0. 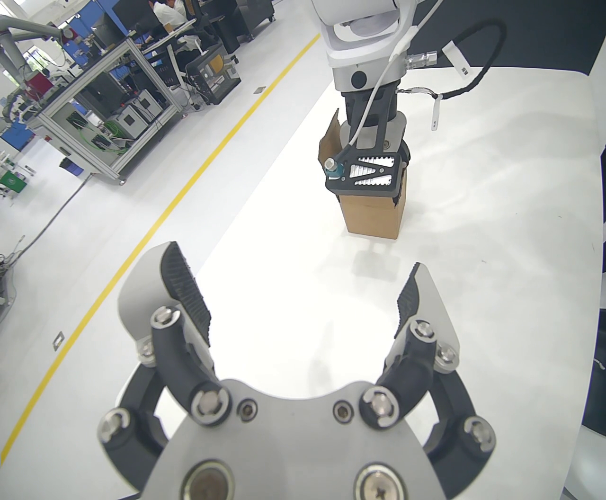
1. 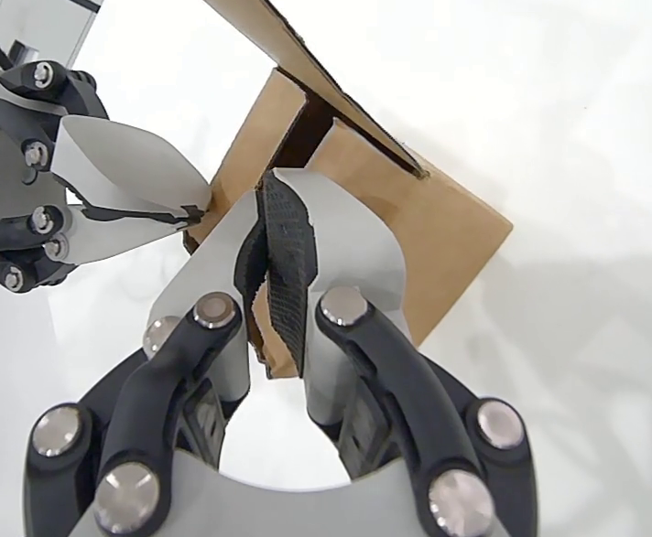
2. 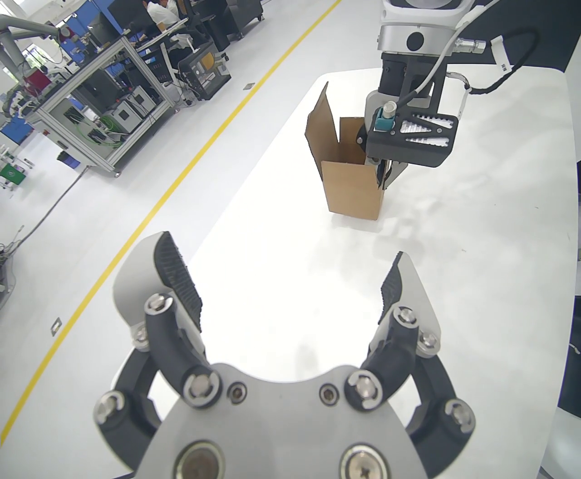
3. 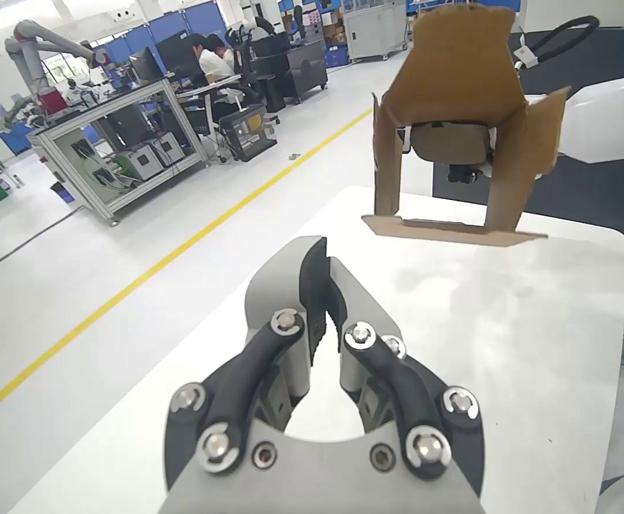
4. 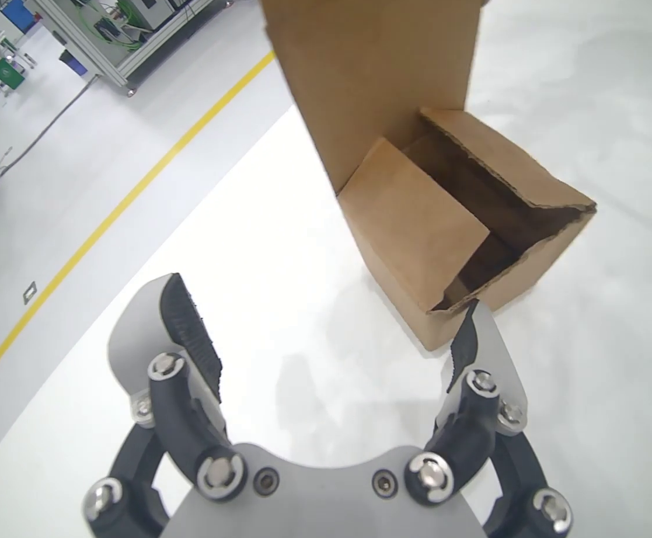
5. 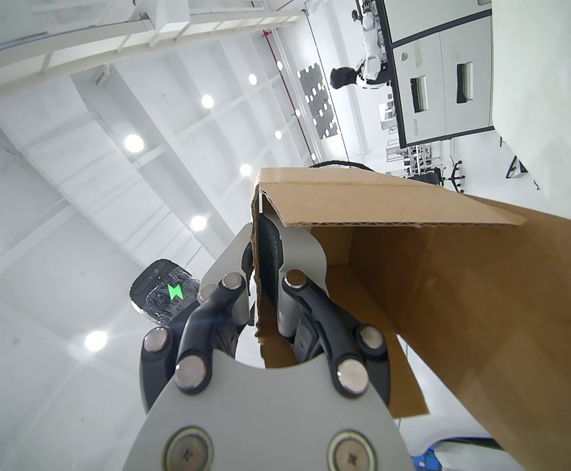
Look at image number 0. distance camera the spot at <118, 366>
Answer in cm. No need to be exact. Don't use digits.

One hundred thirty centimetres

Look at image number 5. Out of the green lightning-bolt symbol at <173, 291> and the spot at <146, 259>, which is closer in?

The green lightning-bolt symbol at <173, 291>

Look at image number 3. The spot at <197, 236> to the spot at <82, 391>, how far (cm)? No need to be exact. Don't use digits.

One hundred fourteen centimetres

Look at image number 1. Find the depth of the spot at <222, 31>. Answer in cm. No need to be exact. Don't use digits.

Thirty-two centimetres

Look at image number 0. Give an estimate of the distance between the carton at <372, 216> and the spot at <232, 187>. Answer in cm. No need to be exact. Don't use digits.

One hundred fifty-three centimetres

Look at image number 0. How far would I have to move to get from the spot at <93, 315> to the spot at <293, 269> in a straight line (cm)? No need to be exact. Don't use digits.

One hundred ninety-four centimetres

